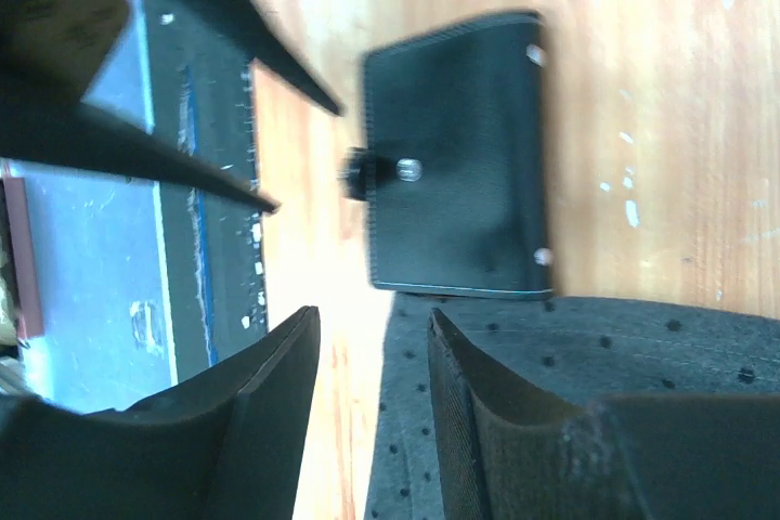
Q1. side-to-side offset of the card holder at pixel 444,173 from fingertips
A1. 1.1 inches right

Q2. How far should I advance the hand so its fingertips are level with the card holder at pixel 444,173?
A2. Approx. 2.5 inches

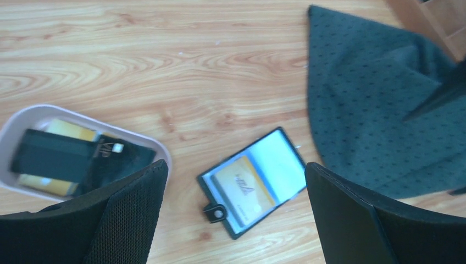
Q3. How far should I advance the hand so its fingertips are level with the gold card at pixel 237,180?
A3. Approx. 3.5 inches

